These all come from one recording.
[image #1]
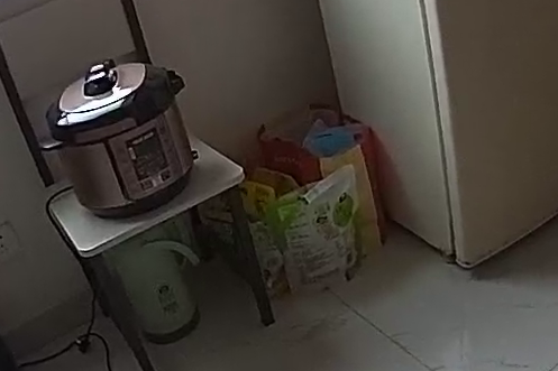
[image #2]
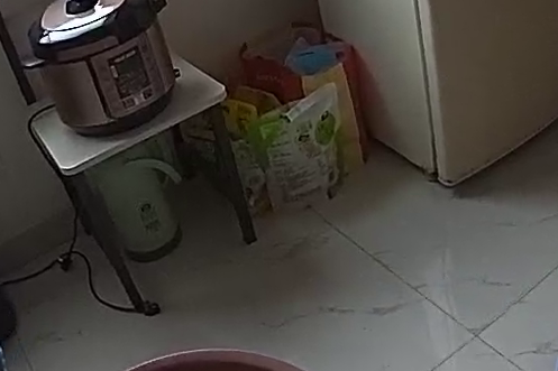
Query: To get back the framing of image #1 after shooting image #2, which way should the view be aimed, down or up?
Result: Up
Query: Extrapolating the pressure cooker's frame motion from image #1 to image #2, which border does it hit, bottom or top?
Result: Top
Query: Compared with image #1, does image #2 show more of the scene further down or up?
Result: Down
